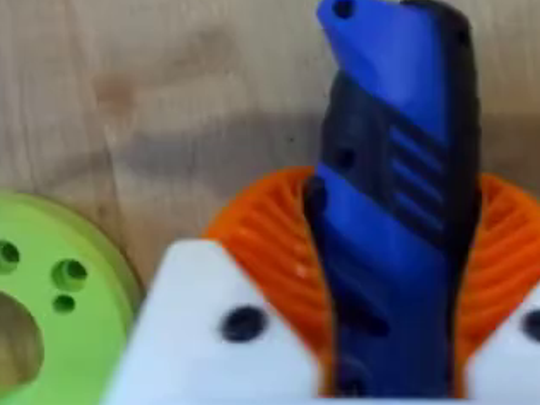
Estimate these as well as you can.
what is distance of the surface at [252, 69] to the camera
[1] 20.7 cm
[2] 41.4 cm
[1] 20.7 cm
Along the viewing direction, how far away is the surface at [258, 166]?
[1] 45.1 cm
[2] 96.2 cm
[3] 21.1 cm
[3] 21.1 cm
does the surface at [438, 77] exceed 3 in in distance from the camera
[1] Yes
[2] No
[1] Yes
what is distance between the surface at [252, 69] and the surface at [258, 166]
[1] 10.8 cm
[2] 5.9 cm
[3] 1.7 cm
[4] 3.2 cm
[4] 3.2 cm
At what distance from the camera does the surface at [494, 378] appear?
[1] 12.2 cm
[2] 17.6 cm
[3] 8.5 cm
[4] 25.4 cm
[1] 12.2 cm
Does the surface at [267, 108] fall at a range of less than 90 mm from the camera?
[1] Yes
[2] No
[2] No
